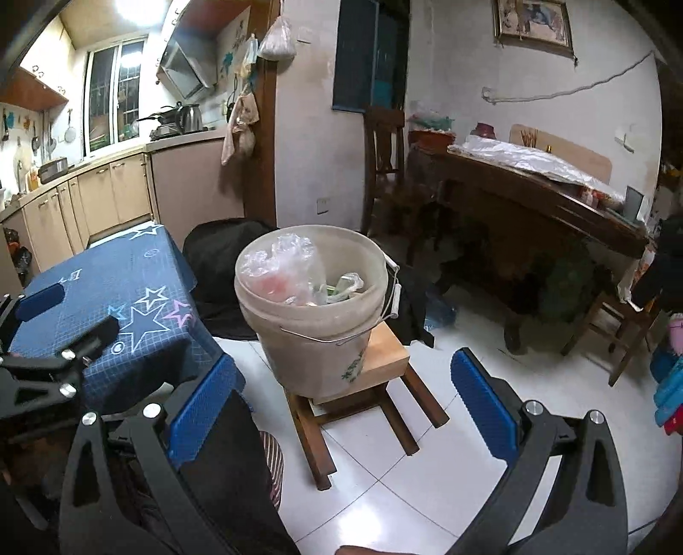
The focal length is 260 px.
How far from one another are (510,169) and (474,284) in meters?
0.612

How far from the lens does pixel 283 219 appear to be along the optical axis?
1.300 m

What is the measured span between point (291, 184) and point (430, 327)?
949 millimetres

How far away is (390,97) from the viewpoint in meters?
1.656

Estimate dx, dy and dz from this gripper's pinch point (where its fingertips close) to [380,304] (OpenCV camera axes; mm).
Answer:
(49, -5, 231)

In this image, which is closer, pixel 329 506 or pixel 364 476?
pixel 329 506

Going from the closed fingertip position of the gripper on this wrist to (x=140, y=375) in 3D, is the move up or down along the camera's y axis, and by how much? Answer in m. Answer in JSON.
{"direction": "down", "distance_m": 0.103}

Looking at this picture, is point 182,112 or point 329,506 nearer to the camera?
point 329,506

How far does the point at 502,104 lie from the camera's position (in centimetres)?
121.1

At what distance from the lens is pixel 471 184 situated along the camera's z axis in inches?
25.50

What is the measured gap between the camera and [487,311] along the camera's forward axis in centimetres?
117.9

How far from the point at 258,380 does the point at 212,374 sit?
0.824 m

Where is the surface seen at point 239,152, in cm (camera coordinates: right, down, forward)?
(-48.6, -59.5, 103.4)

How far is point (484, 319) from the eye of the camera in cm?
112.9

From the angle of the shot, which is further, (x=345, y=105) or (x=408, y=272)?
(x=345, y=105)

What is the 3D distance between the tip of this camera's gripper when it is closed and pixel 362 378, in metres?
0.430

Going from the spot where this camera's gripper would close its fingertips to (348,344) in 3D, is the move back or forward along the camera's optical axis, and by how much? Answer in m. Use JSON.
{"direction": "forward", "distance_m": 0.249}

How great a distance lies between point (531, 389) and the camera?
768mm

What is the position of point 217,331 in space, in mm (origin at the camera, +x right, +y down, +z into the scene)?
(-530, 206, 981)

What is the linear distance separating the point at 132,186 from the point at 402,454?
2948 mm

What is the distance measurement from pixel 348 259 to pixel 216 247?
0.729 m

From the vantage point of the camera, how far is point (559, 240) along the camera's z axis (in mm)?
550

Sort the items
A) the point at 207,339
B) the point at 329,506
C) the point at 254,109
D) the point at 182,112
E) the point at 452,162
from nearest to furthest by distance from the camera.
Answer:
the point at 207,339 < the point at 329,506 < the point at 452,162 < the point at 254,109 < the point at 182,112

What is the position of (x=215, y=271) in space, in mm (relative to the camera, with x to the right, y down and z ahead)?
(-525, -41, 969)

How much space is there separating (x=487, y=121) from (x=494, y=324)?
1.348 metres

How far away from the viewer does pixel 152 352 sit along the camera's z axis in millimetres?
286

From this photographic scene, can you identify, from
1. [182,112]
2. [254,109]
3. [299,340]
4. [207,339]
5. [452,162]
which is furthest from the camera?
[182,112]
